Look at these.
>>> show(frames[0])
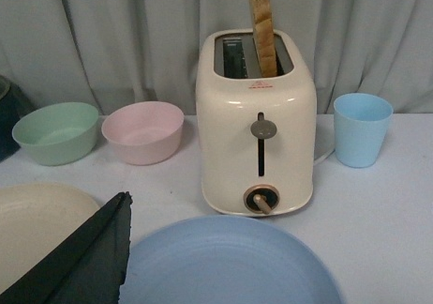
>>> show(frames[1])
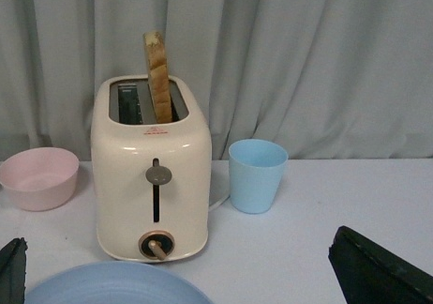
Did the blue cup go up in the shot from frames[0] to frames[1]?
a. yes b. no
b.
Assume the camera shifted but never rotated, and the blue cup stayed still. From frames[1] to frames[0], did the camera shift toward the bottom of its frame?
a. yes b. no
a.
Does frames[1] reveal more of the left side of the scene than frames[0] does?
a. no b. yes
a.
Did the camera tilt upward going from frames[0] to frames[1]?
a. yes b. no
a.
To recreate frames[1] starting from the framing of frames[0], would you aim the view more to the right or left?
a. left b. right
b.
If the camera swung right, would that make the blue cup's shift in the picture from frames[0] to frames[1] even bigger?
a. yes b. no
a.
